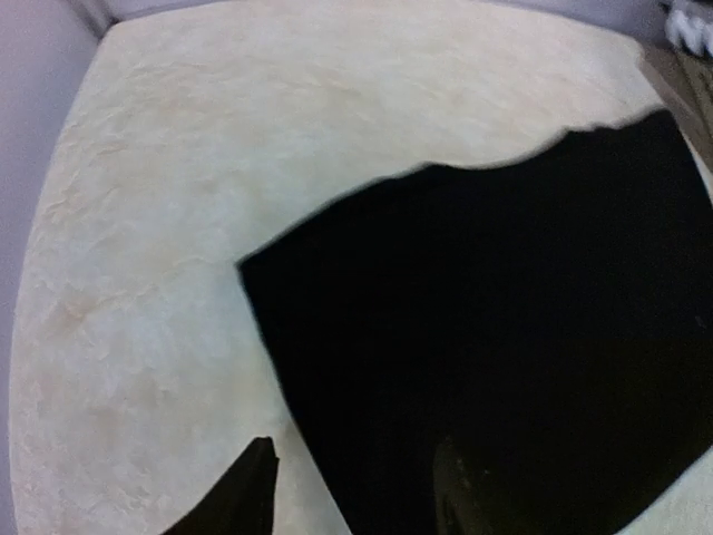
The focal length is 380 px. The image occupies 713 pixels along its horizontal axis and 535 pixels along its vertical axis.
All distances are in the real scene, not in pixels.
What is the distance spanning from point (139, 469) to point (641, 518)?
0.334m

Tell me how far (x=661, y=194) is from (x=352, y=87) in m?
0.245

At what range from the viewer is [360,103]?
0.246 m

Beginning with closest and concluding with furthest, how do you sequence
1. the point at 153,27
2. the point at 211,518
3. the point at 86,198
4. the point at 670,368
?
the point at 211,518, the point at 670,368, the point at 86,198, the point at 153,27

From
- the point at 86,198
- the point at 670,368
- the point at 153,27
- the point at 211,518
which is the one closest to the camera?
the point at 211,518

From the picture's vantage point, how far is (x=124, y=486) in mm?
185

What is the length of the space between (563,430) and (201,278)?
0.767 ft

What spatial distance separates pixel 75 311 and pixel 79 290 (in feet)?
0.050

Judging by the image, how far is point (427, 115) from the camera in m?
0.241

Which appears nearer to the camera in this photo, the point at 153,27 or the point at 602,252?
the point at 602,252

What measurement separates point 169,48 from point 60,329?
24.9 centimetres

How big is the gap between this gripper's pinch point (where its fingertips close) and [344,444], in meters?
0.105

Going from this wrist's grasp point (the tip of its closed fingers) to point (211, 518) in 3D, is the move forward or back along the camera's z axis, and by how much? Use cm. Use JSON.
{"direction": "back", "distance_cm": 3.7}

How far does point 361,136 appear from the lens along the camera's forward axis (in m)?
0.238

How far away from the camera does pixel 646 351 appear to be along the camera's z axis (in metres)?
0.190

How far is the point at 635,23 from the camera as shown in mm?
266

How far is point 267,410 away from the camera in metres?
0.198

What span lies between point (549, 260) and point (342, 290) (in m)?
0.126

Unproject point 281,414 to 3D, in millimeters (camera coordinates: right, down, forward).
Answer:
(-40, 85, 197)

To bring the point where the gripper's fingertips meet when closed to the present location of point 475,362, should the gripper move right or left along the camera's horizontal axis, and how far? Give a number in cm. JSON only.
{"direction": "right", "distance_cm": 6.5}

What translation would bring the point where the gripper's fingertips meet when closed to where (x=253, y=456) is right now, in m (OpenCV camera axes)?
(-0.024, -0.006, -0.013)

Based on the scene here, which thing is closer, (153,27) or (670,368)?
(670,368)

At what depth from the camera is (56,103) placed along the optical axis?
0.907 ft

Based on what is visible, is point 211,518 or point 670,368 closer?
point 211,518

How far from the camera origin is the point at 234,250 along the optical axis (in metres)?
0.222

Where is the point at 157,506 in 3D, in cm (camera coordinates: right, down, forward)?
(-12.3, 15.3, 18.2)

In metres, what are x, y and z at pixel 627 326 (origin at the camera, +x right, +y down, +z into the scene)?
(0.174, 0.041, 0.195)
